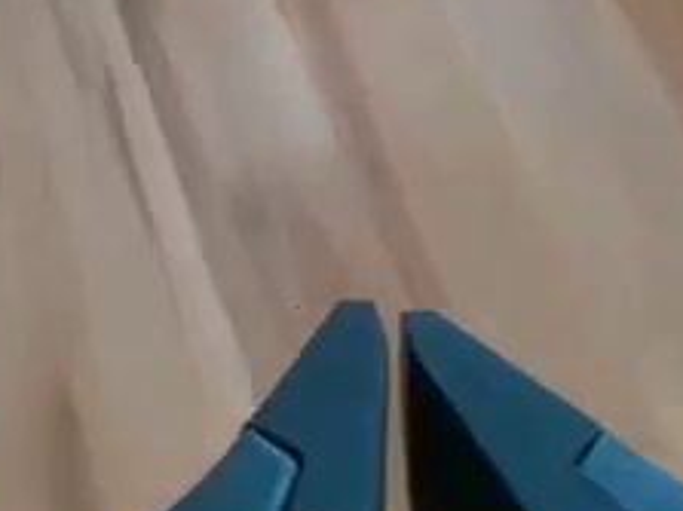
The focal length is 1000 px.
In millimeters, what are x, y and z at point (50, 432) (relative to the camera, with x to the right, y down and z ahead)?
(-73, 44, 252)

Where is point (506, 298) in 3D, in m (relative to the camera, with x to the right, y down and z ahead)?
(0.041, 0.010, 0.253)

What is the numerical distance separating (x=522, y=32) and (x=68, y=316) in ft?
0.476

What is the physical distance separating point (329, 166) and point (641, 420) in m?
0.101

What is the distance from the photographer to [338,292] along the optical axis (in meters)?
0.257

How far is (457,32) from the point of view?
0.906 feet

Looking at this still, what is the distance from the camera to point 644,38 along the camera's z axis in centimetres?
27.1

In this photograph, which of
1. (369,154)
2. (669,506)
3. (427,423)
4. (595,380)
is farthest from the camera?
(369,154)

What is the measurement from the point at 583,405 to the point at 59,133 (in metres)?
0.157

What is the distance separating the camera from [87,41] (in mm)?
284

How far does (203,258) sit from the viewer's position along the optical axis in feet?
0.860

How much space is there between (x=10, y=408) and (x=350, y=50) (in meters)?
0.132

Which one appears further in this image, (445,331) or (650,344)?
(650,344)

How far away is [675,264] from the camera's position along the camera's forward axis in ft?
0.828

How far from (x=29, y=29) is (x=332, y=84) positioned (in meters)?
0.093

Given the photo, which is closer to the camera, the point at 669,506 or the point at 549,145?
the point at 669,506

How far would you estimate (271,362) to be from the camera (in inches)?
9.96

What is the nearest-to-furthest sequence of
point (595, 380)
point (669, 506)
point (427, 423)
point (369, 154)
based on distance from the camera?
point (669, 506) → point (427, 423) → point (595, 380) → point (369, 154)

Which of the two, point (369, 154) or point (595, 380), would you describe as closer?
point (595, 380)

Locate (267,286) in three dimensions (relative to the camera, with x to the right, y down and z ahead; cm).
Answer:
(-1.9, 0.7, 25.9)

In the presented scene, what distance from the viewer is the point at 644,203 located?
10.13 inches

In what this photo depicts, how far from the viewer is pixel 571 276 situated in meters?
0.254

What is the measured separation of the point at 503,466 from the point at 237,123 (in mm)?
212
